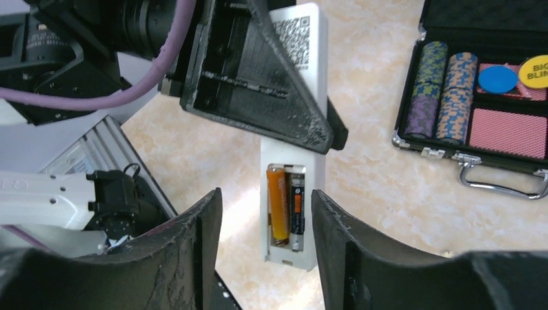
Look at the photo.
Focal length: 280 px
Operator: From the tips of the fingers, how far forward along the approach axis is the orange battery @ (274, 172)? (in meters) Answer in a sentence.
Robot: Only counting the approach direction, the orange battery is forward of the fingertip plane by 0.014 metres.
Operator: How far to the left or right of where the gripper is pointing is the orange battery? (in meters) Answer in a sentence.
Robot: The side-to-side move that centers the gripper on the orange battery is 0.004 metres to the right.
